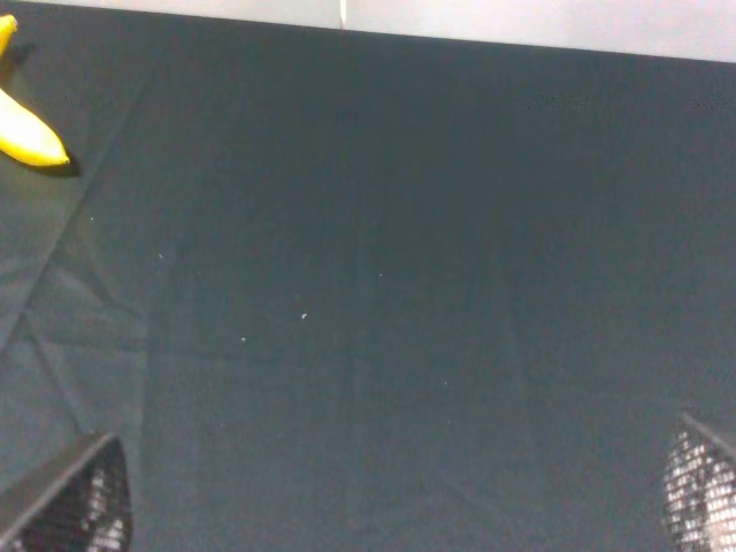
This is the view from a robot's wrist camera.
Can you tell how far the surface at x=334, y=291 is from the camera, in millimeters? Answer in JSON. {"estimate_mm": 460}
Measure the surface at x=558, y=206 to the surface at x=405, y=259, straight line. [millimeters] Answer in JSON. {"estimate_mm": 129}
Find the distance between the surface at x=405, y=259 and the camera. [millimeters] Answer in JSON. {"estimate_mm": 481}
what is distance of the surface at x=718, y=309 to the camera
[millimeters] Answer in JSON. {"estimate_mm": 462}
